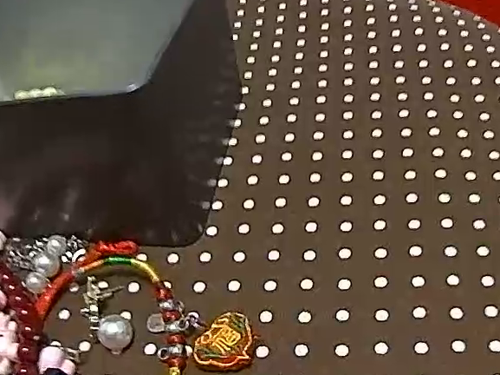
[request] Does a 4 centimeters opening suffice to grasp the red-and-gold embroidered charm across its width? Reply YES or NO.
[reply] YES
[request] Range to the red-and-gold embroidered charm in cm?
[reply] about 15.2 centimeters
